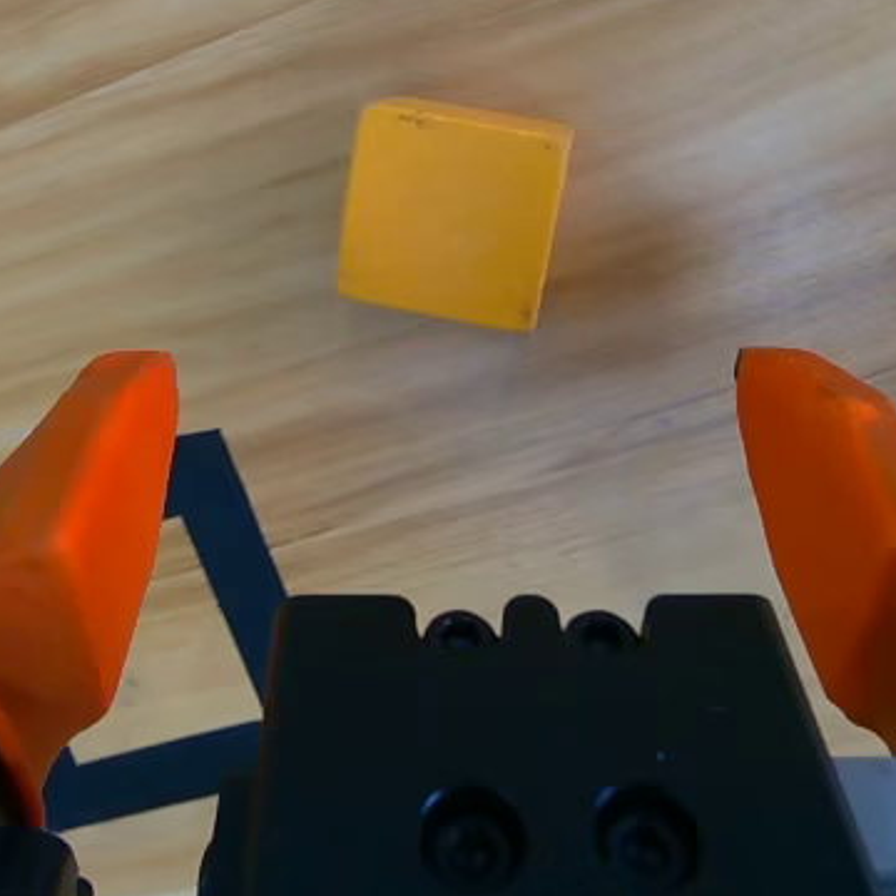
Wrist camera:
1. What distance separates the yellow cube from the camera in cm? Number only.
18.5
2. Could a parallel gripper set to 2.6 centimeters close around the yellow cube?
nope
